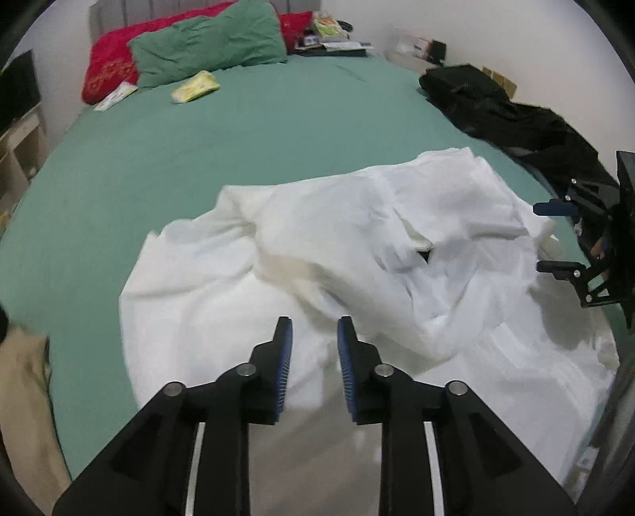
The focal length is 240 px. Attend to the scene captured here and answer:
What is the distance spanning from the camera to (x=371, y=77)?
0.578 metres

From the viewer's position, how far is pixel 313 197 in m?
0.179

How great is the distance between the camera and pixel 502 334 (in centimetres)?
15.3

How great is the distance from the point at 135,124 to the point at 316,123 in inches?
16.93

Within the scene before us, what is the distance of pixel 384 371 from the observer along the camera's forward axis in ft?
0.248

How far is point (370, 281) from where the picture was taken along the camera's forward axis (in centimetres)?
14.4

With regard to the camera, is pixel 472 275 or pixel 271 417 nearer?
pixel 271 417

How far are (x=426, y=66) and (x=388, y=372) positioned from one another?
216.0 cm

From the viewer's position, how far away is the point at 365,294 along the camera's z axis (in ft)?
0.468

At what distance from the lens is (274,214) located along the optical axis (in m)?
0.176

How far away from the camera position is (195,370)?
0.132 metres

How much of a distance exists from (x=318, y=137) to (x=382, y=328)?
0.279m

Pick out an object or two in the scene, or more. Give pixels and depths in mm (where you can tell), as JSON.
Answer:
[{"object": "red pillow", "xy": [111, 64]}, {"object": "green pillow", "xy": [210, 48]}, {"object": "yellow packet", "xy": [195, 86], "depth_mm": 436}, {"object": "black garment", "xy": [508, 115]}, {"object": "green bedsheet", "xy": [199, 159], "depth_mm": 281}, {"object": "large white garment", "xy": [357, 254], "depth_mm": 150}]

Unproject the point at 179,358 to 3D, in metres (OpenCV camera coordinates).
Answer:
(-0.090, 0.066, 0.134)

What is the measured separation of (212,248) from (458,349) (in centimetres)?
20.5

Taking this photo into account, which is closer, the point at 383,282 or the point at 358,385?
the point at 358,385

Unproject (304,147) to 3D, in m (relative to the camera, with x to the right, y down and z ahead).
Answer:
(-0.015, -0.146, 0.299)

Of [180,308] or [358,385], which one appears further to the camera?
[180,308]
